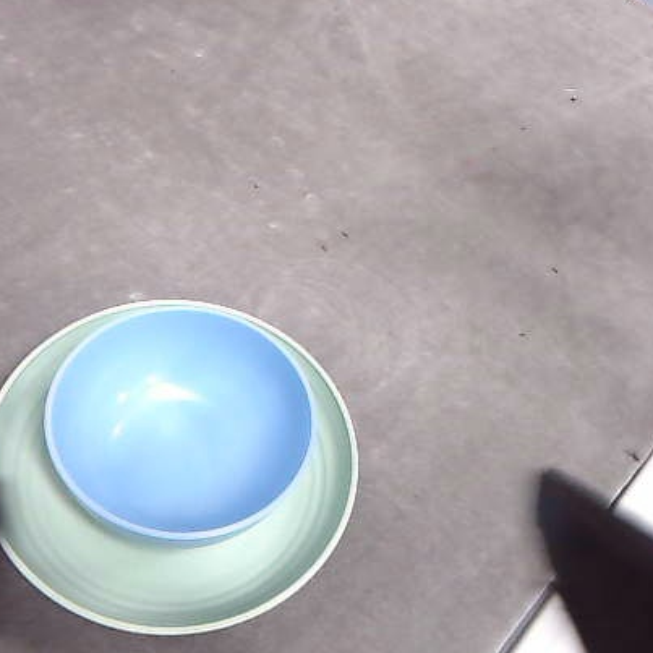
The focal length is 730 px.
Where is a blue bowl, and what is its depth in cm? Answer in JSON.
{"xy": [179, 420], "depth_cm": 43.9}
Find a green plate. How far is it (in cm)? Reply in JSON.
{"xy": [135, 584], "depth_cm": 37.3}
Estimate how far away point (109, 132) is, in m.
0.598
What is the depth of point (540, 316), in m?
0.537
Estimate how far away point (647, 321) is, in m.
0.550
